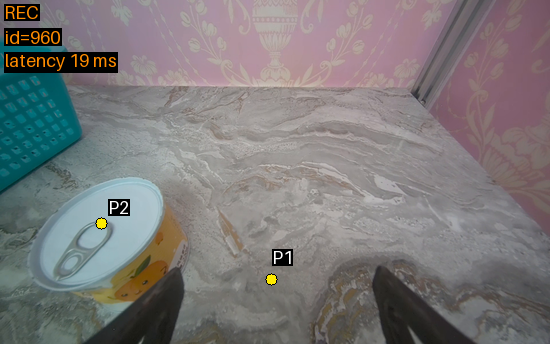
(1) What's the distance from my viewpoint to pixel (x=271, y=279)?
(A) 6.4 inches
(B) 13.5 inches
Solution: (A)
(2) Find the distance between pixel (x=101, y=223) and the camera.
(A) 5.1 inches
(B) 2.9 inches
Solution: (A)
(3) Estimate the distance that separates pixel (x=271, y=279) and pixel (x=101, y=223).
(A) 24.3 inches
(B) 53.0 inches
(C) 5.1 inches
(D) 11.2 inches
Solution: (C)
